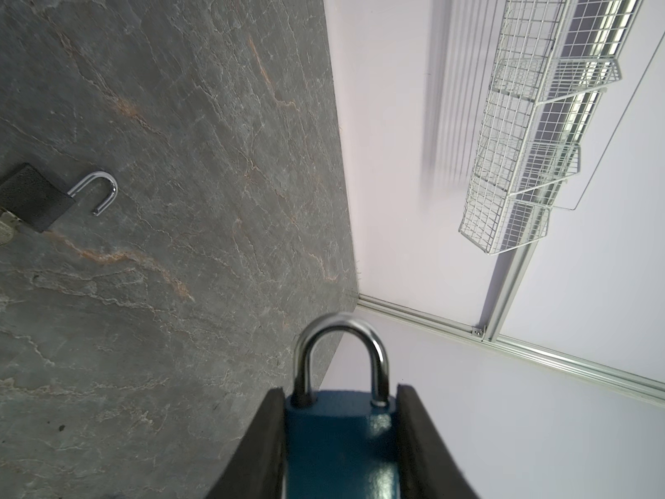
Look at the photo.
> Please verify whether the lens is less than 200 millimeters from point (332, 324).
Yes.
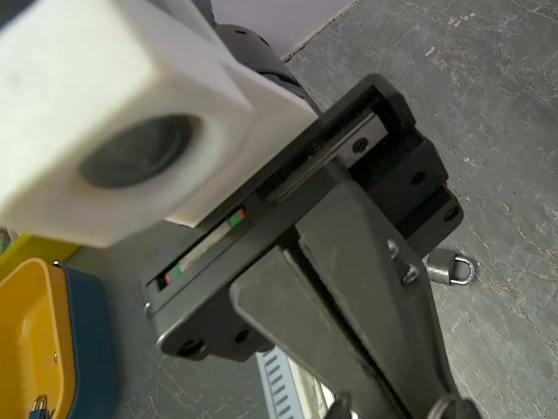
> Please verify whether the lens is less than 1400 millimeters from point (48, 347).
Yes.
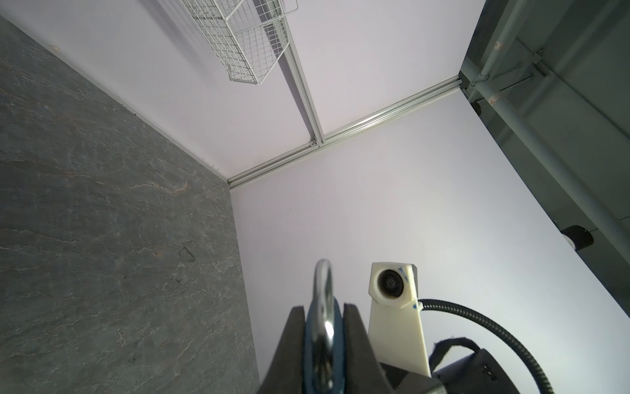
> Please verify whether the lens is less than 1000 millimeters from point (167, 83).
Yes.
